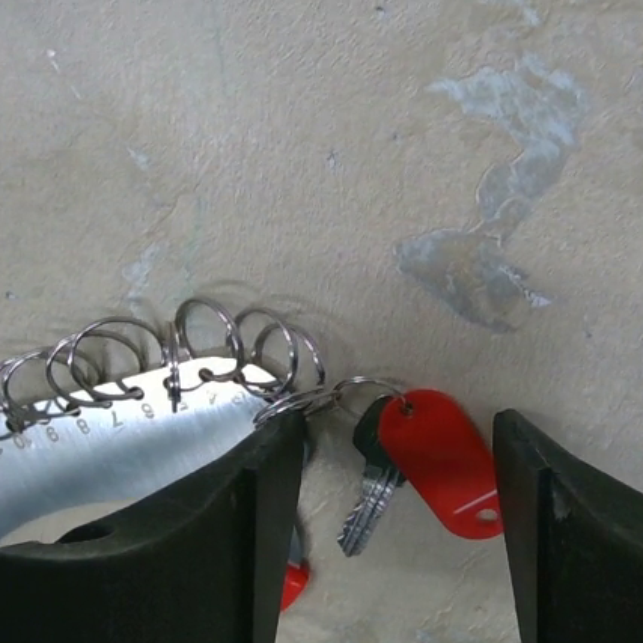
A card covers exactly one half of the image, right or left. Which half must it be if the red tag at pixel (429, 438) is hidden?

right

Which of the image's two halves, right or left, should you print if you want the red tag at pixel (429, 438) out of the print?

left

